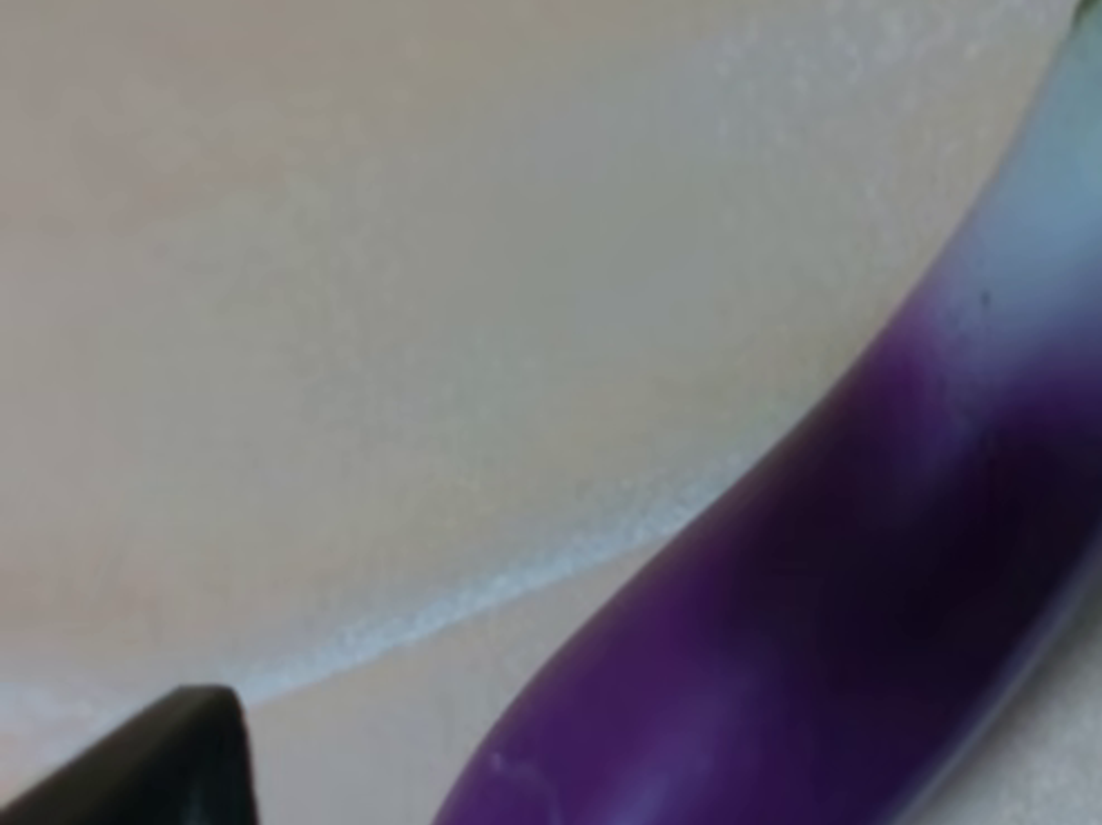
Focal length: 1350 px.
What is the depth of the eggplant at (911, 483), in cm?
16.8
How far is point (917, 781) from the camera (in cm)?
16.7
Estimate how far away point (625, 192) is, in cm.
20.6
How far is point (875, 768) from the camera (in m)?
0.163
